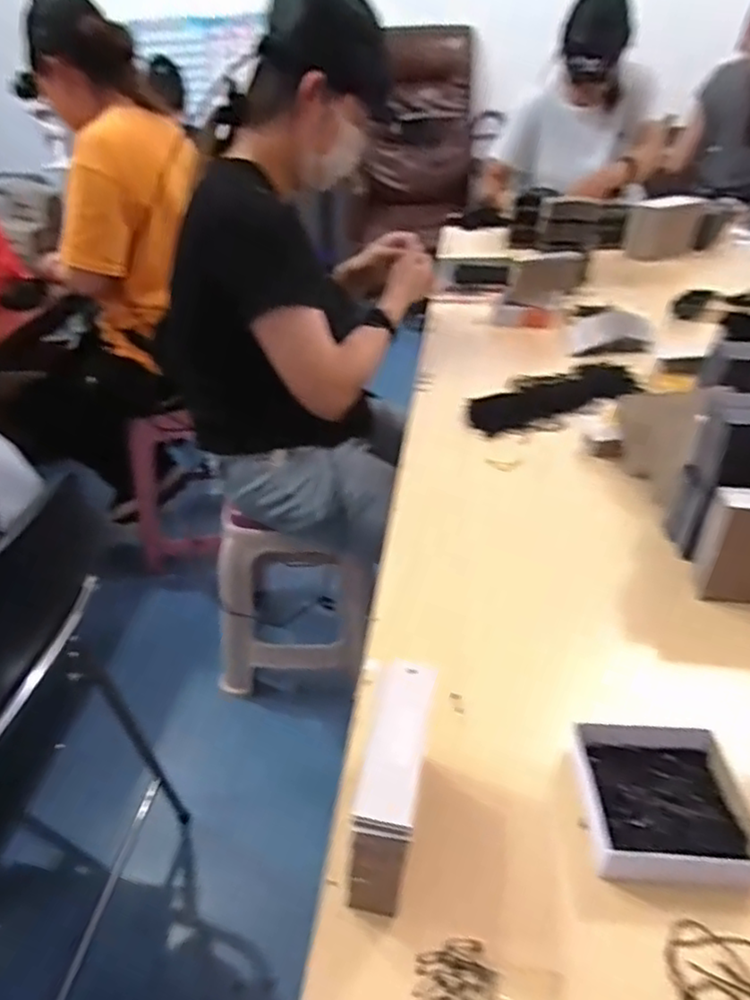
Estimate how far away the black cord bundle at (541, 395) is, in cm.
96.8
